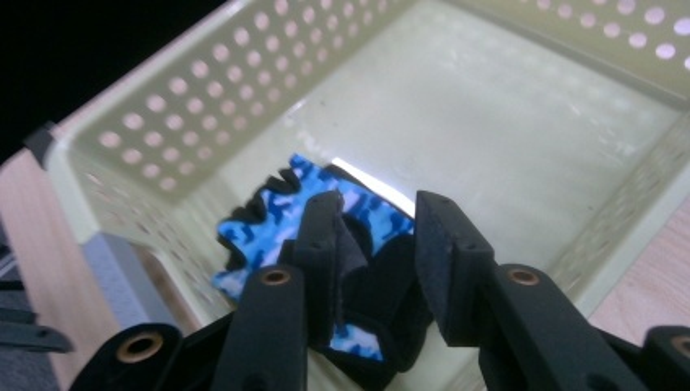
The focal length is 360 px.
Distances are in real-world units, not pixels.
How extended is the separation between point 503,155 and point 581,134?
0.046 metres

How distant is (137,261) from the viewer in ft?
0.468

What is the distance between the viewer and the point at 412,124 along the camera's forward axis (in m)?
0.232

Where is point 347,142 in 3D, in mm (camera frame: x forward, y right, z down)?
(236, 2, -35)

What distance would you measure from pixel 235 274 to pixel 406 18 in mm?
225

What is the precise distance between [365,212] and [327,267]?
11.1cm

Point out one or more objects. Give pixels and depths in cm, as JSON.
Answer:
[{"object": "glove", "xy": [269, 233], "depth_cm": 18.6}]

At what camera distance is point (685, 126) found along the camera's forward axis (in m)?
0.189

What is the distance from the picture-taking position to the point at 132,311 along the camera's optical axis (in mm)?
124

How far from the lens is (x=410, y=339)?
0.152 m

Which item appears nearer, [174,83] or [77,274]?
[174,83]

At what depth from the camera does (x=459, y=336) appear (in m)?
0.077

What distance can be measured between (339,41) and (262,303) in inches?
8.92

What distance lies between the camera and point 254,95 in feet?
0.746

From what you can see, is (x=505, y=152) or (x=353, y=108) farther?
(x=353, y=108)

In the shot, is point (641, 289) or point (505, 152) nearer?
point (641, 289)

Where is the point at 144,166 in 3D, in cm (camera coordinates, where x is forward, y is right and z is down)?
(20.4, -11.6, -1.6)

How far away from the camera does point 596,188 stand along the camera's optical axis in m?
0.191
